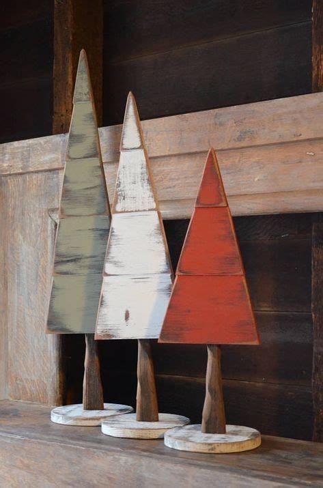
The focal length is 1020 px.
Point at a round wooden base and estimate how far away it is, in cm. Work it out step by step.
Location: (213, 440)
Opposite edges: (164, 439), (261, 439)
Span in the image = 261 - 164 = 97 px
Real span ~ 14.3 cm
Depth = focal length * real span / span in the image = 1020 * 14.3 / 97 = 150.4 cm
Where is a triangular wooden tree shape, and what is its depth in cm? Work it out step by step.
Location: (82, 233)
Opposite edges: (82, 50), (85, 408)
Span in the image = sqrt((85 - 82)**2 + (408 - 50)**2) = 358 px
Real span ~ 61.1 cm
Depth = focal length * real span / span in the image = 1020 * 61.1 / 358 = 174.1 cm
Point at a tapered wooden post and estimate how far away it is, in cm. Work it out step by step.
Location: (214, 394)
Opposite edges: (213, 345), (214, 433)
Span in the image = sqrt((214 - 213)**2 + (433 - 345)**2) = 88 px
Real span ~ 13.4 cm
Depth = focal length * real span / span in the image = 1020 * 13.4 / 88 = 155.3 cm
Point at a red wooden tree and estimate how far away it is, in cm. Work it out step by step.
Location: (210, 290)
Opposite edges: (210, 149), (212, 431)
Span in the image = sqrt((212 - 210)**2 + (431 - 149)**2) = 282 px
Real span ~ 42.5 cm
Depth = focal length * real span / span in the image = 1020 * 42.5 / 282 = 153.7 cm
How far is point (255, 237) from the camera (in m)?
1.800
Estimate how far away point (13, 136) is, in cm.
213.6
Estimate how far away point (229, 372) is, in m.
1.831
